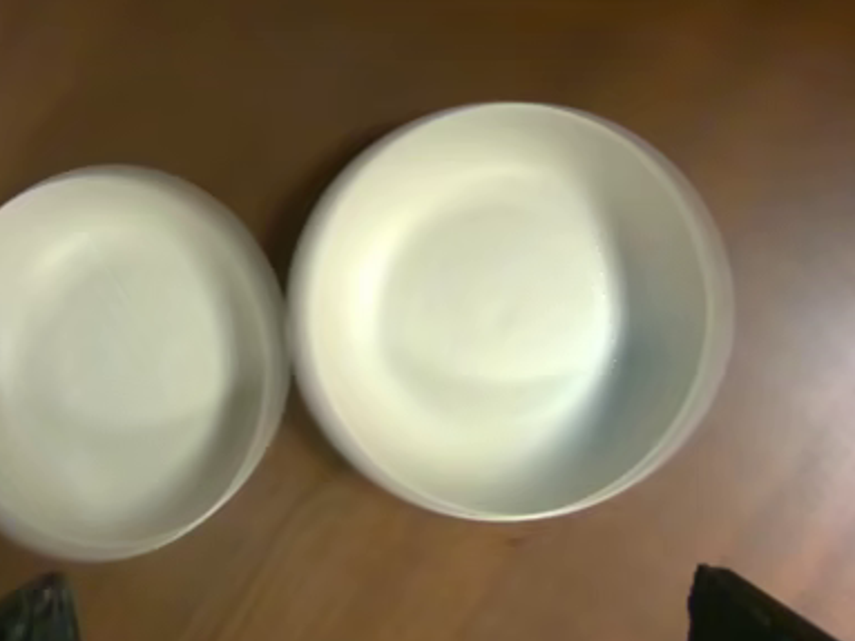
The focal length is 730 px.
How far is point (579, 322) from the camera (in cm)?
38.9
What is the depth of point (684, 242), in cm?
38.1
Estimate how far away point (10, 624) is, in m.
0.079
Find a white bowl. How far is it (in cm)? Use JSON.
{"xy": [510, 291], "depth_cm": 39.3}
